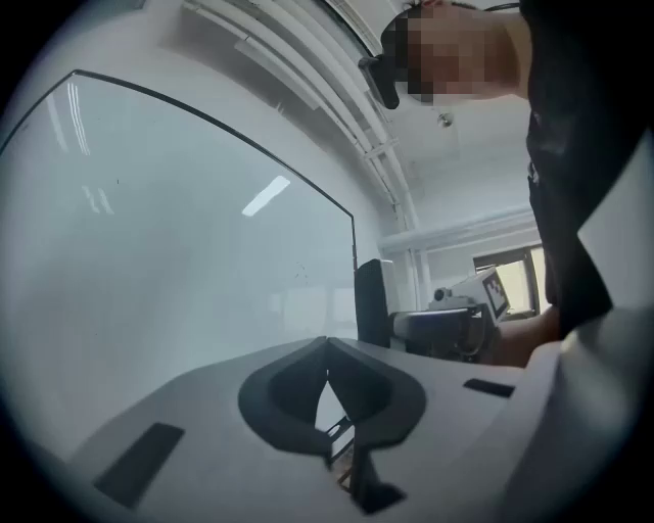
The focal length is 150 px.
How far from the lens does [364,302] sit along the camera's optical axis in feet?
0.56

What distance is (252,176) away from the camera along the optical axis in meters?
0.37

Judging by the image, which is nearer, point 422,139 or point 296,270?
point 296,270

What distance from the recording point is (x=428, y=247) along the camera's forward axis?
6.134ft

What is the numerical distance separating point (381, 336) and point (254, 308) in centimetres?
28.2

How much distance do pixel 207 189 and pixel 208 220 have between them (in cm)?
7.4

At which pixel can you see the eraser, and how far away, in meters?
(373, 301), 0.161 meters

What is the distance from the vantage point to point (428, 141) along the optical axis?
60.00 inches

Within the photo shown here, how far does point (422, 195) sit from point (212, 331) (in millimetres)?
2519

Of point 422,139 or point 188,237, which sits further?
point 422,139

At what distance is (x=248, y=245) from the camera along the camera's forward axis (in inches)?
13.30

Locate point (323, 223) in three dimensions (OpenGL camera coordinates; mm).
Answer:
(-14, 145, -577)

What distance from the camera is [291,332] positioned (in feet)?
1.25

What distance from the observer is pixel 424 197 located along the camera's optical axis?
1.87 metres

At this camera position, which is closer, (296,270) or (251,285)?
(251,285)

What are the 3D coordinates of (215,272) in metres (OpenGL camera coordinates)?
(-0.225, -0.022, -0.270)

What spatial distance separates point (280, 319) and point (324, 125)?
194.5cm

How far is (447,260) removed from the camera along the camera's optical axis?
1719mm
